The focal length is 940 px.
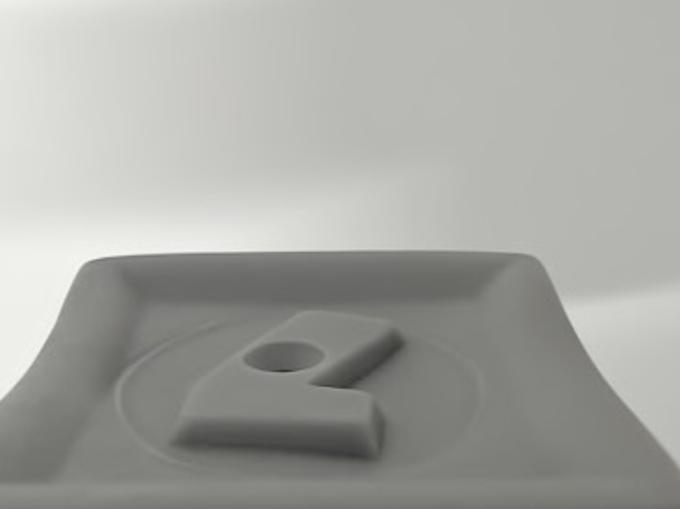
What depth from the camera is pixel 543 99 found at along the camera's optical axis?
0.622 feet

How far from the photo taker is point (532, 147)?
7.59 inches

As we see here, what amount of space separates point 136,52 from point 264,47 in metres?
0.026

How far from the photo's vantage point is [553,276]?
0.202 meters

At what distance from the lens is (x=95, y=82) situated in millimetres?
188

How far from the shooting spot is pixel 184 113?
19.0 cm

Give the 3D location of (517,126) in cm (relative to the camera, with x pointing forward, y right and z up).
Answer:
(19.1, 3.6, 2.6)

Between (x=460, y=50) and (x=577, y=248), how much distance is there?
49 millimetres

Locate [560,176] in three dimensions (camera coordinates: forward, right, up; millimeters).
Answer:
(195, 46, 16)

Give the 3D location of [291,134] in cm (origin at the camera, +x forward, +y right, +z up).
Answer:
(19.2, -1.0, 2.5)

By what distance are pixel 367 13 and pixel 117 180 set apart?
0.062 m

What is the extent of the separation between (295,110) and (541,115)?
1.97 inches

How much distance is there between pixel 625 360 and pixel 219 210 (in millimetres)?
94

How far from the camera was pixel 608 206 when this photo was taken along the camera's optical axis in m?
0.197

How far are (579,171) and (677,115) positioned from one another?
0.022 metres

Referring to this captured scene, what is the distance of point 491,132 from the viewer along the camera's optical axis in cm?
19.2

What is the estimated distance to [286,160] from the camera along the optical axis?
19.3 cm

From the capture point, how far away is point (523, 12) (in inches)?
7.24
